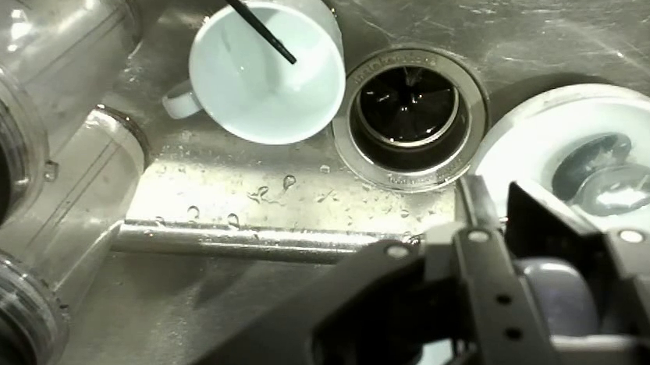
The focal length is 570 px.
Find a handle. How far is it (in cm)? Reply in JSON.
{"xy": [182, 106], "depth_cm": 34.2}
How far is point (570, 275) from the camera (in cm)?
11.9
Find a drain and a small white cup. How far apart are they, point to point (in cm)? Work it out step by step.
Drain: at (408, 125), depth ~ 45.4 cm
Small white cup: at (272, 98), depth ~ 33.9 cm
Difference across the image ~ 8.2 cm
Depth difference = 45.4 - 33.9 = 11.5 cm
Straight-line distance = sqrt(difference across the image**2 + depth difference**2) = sqrt(8.2**2 + 11.5**2) = 14.1 cm
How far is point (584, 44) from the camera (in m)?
0.39
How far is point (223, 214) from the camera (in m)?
0.46
